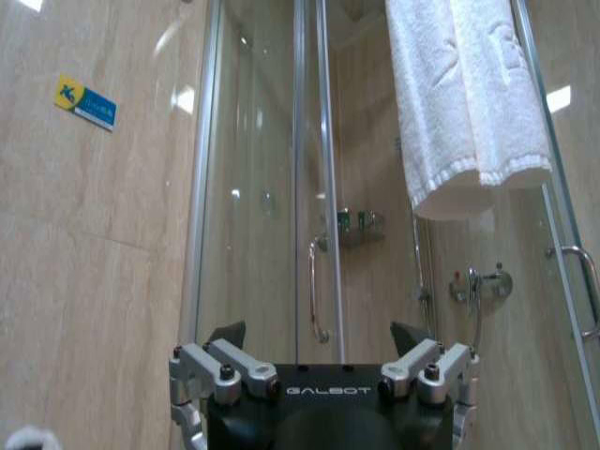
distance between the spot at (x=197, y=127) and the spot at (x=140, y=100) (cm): 17.0
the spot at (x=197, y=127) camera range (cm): 94.6
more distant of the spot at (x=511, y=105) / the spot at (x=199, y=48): spot at (x=199, y=48)
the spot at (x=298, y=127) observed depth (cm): 68.6
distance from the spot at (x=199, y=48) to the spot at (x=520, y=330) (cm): 128.0
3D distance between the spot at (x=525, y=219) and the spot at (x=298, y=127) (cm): 91.3
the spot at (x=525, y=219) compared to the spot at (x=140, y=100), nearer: spot at (x=140, y=100)
